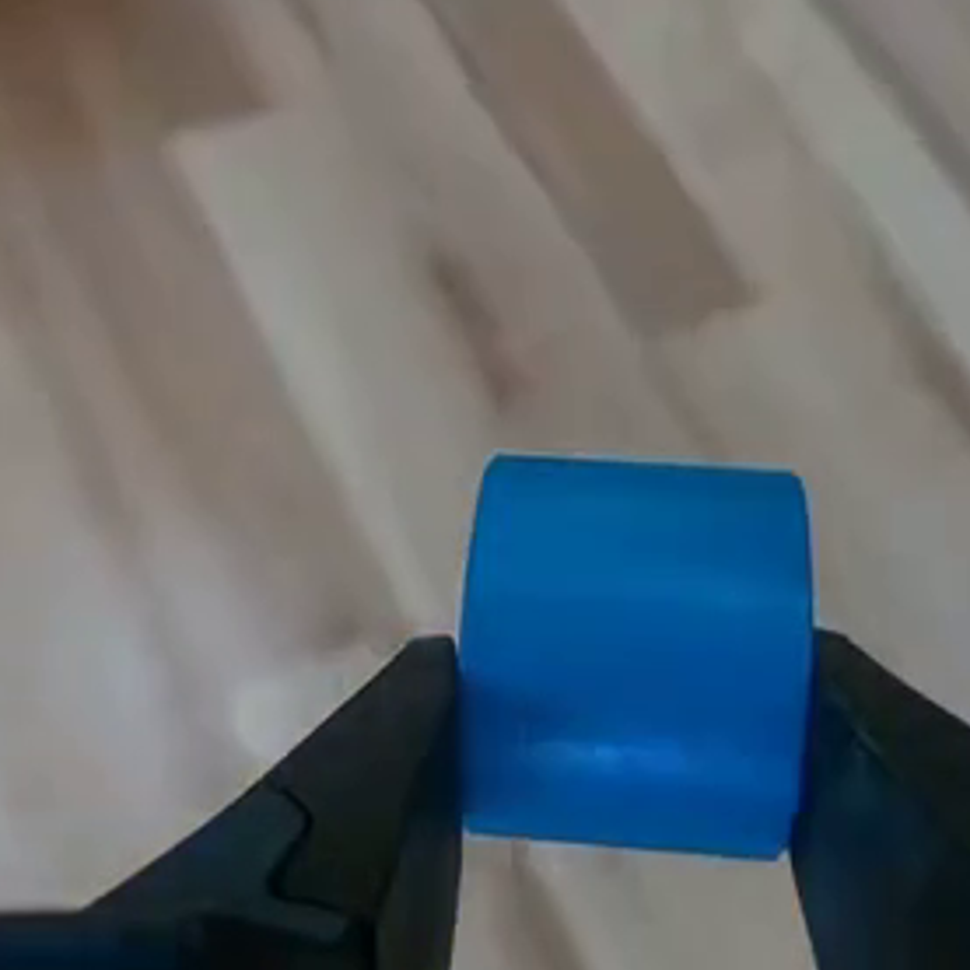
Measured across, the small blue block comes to 2.9cm.
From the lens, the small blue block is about 9.6cm away.
